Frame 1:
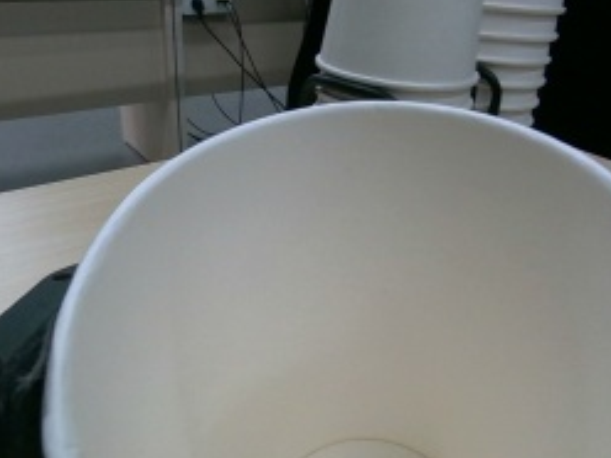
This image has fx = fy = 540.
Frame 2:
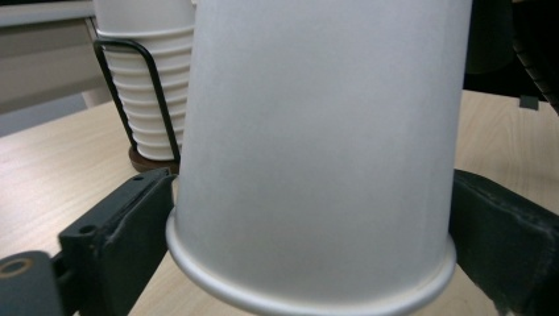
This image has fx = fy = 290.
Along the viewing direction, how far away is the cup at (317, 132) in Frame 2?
5.4 centimeters.
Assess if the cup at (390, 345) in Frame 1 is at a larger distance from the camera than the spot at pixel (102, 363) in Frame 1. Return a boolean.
True
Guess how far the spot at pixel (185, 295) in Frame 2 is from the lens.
18.1 centimeters.
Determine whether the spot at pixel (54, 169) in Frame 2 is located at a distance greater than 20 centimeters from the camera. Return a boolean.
True
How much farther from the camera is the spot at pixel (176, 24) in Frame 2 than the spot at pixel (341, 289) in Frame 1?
13.5 centimeters.
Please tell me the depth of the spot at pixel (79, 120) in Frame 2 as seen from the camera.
41.8 centimeters.
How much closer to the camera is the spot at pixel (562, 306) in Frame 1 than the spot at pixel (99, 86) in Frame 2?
142.1 centimeters.
